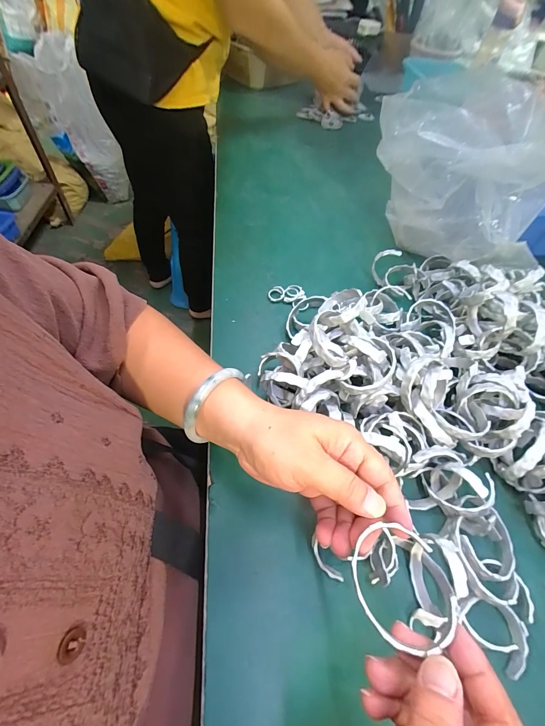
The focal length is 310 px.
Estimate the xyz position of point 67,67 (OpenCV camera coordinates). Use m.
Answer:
(-0.760, -1.099, 1.154)

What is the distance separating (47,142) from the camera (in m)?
1.426

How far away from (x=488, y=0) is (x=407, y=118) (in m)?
1.399

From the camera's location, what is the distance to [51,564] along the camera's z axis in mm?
143

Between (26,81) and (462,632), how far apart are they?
6.267 feet

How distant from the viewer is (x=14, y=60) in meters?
1.166

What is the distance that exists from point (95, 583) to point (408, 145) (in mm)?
506

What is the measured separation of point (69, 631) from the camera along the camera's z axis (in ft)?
0.471

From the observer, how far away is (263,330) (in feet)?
1.280

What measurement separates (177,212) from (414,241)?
2.593 ft

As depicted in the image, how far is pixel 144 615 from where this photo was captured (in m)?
0.197

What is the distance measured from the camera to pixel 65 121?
50.96 inches

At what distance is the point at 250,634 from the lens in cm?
22.9

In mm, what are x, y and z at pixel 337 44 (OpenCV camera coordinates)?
(145, -710, 693)

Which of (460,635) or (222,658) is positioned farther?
(222,658)

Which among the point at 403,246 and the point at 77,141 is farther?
the point at 77,141

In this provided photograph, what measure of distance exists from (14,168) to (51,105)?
0.287m

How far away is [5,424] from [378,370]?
0.884ft

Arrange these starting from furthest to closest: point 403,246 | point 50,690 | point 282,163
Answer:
1. point 282,163
2. point 403,246
3. point 50,690

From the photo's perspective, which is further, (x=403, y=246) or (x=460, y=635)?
(x=403, y=246)

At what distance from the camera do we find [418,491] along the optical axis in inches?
11.52

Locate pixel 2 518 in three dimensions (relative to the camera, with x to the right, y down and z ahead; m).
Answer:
(-0.116, 0.067, 0.134)

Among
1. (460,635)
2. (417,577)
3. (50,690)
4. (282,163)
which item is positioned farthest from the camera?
(282,163)
